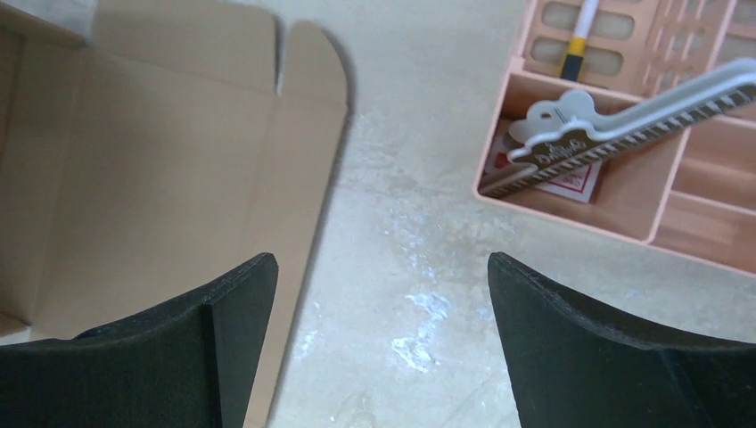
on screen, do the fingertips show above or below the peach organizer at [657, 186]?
Below.
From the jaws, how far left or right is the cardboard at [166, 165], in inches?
7.0 in left.
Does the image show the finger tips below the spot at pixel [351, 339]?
No.
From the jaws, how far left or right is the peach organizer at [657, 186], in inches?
5.1 in right.
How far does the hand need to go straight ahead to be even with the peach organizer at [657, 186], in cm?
4.3 cm.
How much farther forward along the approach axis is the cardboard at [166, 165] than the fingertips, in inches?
6.0 in.
